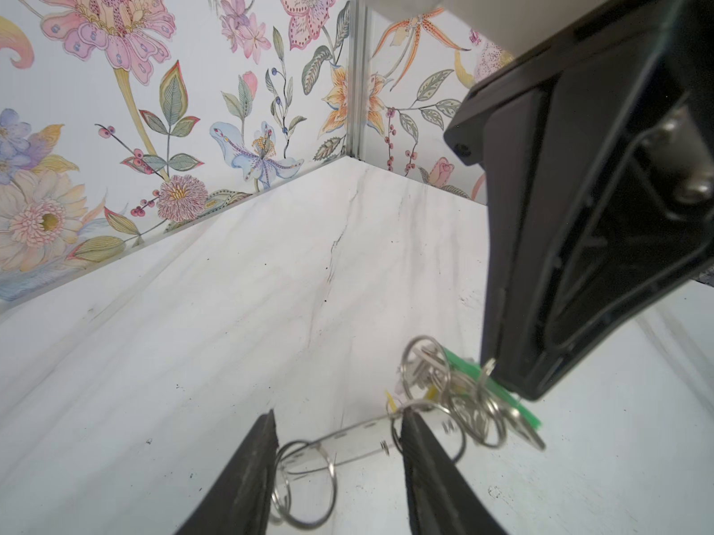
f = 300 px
> Estimate depth: the spot at pixel 671,347.
(A) 14.9 inches (B) 68.4 inches (C) 31.9 inches (D) 7.0 inches
A
> Give me the depth of the spot at pixel 300,413.
(A) 11.4 inches (B) 17.5 inches (C) 7.4 inches (D) 27.0 inches
A
> what is distance of the spot at pixel 446,188 to the camera
(A) 46.7 inches (B) 11.0 inches (C) 28.9 inches (D) 17.8 inches
C
> Measure the spot at pixel 328,472 to the spot at pixel 264,96, straight line.
(A) 23.0 inches (B) 46.1 inches
A
> What's the range from the camera to the spot at pixel 328,472?
(A) 15.3 inches (B) 10.1 inches
B
> Depth comparison between the spot at pixel 293,398 and the spot at pixel 264,96: which is farther?
(A) the spot at pixel 264,96 (B) the spot at pixel 293,398
A
> the depth at the spot at pixel 521,365?
(A) 1.6 inches (B) 3.1 inches (C) 0.8 inches
B
